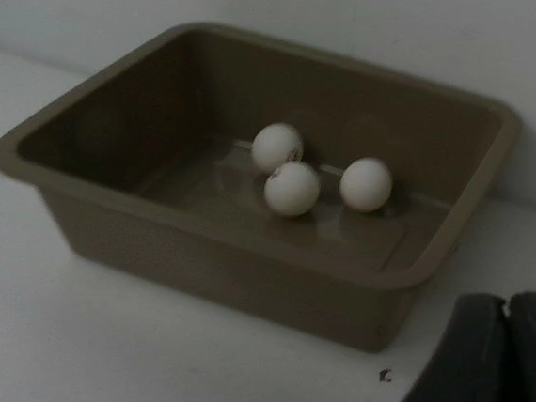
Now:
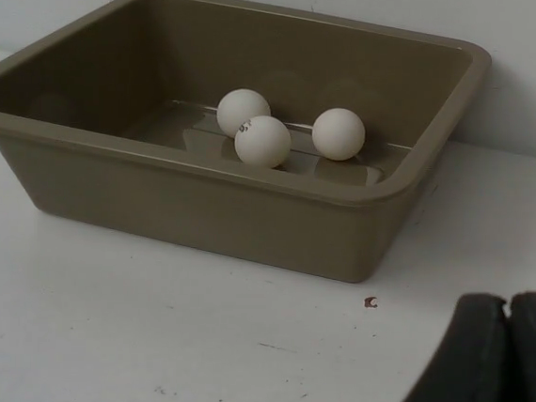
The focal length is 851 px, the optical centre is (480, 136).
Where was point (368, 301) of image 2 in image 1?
[382, 375]
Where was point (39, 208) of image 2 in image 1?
[73, 250]
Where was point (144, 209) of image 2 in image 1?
[177, 262]
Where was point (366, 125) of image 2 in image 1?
[394, 176]
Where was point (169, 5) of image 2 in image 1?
[214, 40]
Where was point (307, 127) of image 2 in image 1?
[337, 174]
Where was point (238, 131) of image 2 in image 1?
[269, 175]
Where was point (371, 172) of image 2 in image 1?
[396, 223]
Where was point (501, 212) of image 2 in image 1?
[519, 278]
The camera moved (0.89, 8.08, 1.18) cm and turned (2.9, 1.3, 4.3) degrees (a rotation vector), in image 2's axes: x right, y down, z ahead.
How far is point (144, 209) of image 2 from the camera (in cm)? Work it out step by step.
Match in image 1: (177, 262)
Lens distortion: small
Corrected for the turn = (177, 262) rotated by (-2.9, -1.3, -4.3) degrees = (164, 331)
Disparity in y = 331 - 209 = 122 px
Pixels from centre = 331 - 136 = 195 px
Depth = (focal length * move down - pixels from centre * move ahead) / disparity = (851 * 8.08 - 195 * 1.18) / 122 = (6876.08 - 230.1) / 122 = 6645.98 / 122 = 54.5 cm
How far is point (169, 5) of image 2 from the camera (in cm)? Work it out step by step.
Match in image 1: (214, 40)
Lens distortion: small
Corrected for the turn = (214, 40) rotated by (-2.9, -1.3, -4.3) degrees = (189, 104)
Disparity in y = 104 - 5 = 99 px
Pixels from centre = 104 - 136 = -32 px
Depth = (focal length * move down - pixels from centre * move ahead) / disparity = (851 * 8.08 - (-32) * 1.18) / 99 = (6876.08 - (-37.76)) / 99 = 6913.84 / 99 = 69.8 cm
